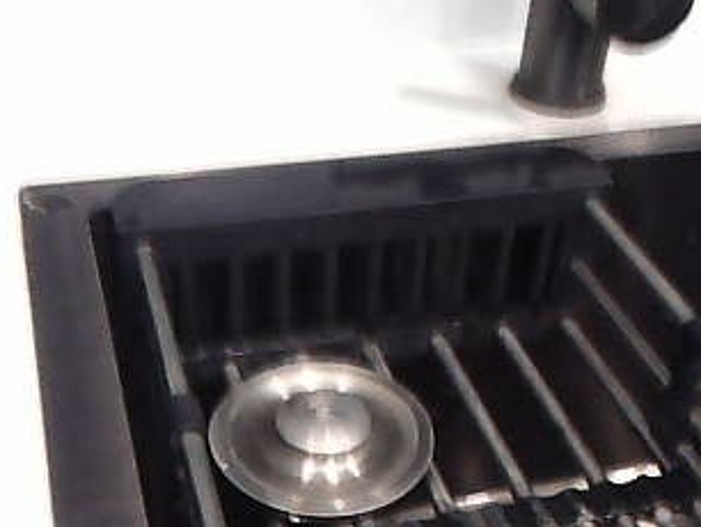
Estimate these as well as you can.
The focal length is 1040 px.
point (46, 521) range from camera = 28.0 centimetres.
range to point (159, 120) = 48.5 centimetres.
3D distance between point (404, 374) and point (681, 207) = 15.9 centimetres.
